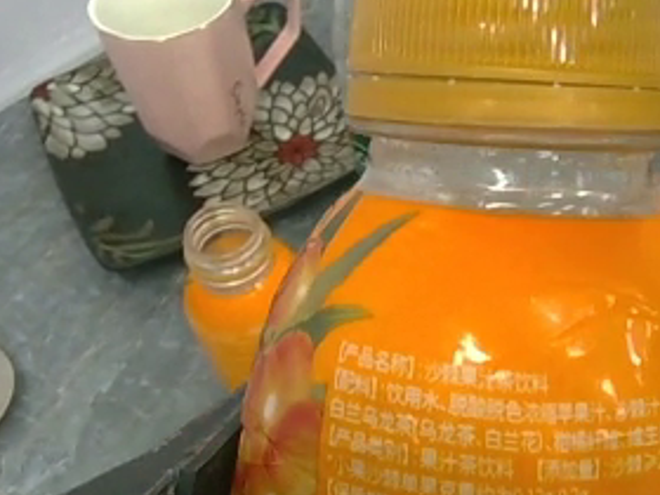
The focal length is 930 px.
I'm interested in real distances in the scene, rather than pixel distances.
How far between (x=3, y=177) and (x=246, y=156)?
0.542 ft

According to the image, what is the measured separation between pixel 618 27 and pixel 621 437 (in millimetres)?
42

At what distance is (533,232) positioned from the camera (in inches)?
3.69

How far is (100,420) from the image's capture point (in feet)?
1.747

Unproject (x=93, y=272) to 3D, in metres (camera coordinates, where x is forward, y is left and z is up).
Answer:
(0.602, 0.142, -0.016)

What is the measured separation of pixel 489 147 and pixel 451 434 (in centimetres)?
3.0

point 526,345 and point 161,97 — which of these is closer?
point 526,345

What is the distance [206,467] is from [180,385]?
0.440 meters

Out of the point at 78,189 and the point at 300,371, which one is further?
the point at 78,189

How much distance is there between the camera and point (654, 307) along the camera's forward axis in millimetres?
93

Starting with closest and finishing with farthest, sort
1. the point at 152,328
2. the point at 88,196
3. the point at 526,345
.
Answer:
the point at 526,345 → the point at 152,328 → the point at 88,196

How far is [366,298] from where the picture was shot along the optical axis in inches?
3.76

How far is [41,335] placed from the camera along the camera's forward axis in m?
0.577

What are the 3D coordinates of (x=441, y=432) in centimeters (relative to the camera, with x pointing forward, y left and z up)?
(8.8, -1.1, -1.8)

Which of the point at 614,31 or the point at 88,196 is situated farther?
the point at 88,196

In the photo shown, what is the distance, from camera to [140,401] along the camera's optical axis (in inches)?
21.10

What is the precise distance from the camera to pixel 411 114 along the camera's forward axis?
0.317 ft

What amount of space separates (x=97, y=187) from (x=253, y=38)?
0.160 m

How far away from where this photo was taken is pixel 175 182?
625mm

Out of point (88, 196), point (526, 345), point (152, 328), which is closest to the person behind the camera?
point (526, 345)

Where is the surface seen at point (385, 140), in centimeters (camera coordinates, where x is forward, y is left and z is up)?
(10.3, -0.6, 1.2)

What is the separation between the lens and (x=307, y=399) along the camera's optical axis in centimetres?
9.7

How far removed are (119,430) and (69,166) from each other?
0.646ft
